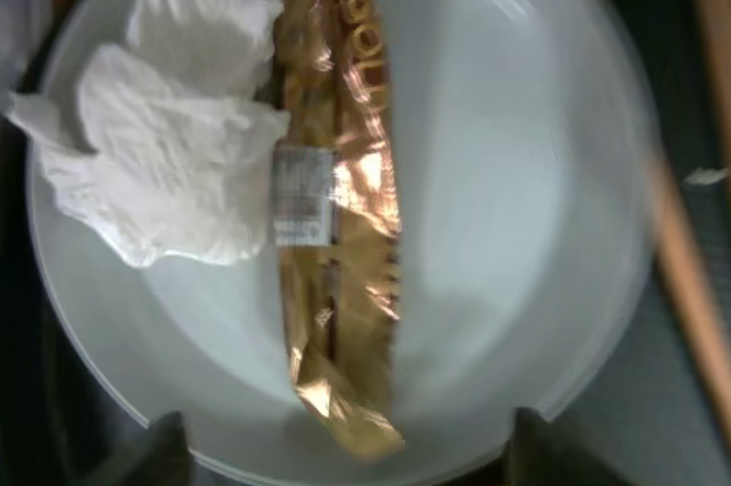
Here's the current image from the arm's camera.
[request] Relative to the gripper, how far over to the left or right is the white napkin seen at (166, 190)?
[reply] 4.6 cm left.
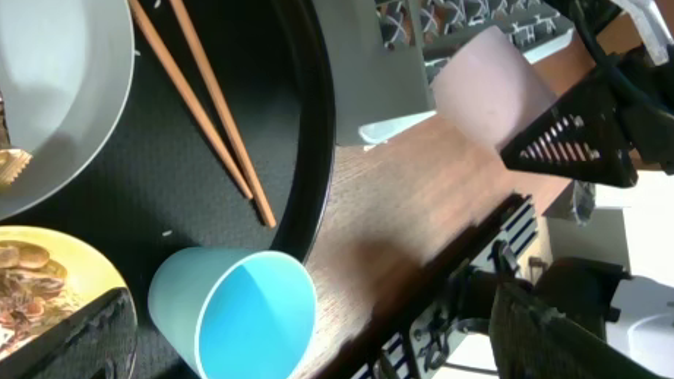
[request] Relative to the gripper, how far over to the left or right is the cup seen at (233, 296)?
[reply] 5.4 cm left.
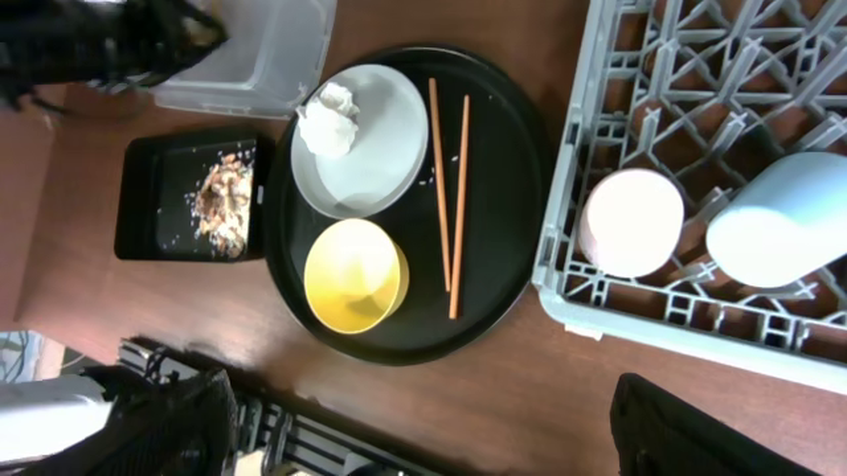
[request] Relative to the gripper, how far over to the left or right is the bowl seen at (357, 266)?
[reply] 7.3 cm left.
